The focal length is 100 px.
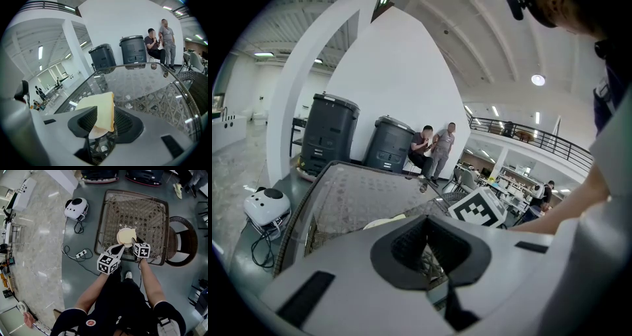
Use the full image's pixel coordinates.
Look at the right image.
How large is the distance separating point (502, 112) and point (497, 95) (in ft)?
5.014

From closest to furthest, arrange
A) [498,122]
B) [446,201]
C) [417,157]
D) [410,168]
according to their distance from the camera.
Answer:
1. [446,201]
2. [417,157]
3. [410,168]
4. [498,122]

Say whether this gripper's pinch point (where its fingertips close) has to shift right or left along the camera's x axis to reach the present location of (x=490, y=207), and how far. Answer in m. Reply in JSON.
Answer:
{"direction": "right", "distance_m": 0.091}

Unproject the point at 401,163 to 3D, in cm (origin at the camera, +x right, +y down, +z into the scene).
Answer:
(-32.6, -6.6, 151.2)

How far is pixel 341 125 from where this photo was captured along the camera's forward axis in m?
0.860

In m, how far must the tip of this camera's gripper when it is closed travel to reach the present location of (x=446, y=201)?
0.489

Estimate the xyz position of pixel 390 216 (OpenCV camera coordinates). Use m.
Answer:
(-0.109, 0.168, 0.306)

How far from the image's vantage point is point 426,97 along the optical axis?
2015mm

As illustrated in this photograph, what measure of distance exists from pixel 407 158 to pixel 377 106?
1.260 m

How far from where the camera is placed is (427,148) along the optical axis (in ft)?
7.446

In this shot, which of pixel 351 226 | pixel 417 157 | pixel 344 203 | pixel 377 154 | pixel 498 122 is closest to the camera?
pixel 351 226

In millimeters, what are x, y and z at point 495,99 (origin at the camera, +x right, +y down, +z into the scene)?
(4379, -4097, 4529)

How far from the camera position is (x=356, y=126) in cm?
159.2

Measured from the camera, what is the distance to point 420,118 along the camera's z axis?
215.6cm

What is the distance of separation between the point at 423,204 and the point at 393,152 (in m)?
1.067

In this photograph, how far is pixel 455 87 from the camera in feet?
7.396

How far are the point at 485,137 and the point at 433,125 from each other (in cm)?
365.0

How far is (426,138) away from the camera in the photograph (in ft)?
6.799

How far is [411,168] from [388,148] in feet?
4.299

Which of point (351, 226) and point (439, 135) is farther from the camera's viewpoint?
point (439, 135)

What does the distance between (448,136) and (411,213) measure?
2469 millimetres

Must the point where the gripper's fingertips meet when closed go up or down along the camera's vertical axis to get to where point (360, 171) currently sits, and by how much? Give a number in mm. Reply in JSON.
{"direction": "up", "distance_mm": 34}

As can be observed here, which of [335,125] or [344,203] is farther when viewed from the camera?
[335,125]

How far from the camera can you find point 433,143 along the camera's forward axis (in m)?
2.557

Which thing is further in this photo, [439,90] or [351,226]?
[439,90]

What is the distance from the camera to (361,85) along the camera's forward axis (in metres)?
1.317

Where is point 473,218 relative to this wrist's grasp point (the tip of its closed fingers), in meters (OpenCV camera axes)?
(0.068, 0.024, 0.021)
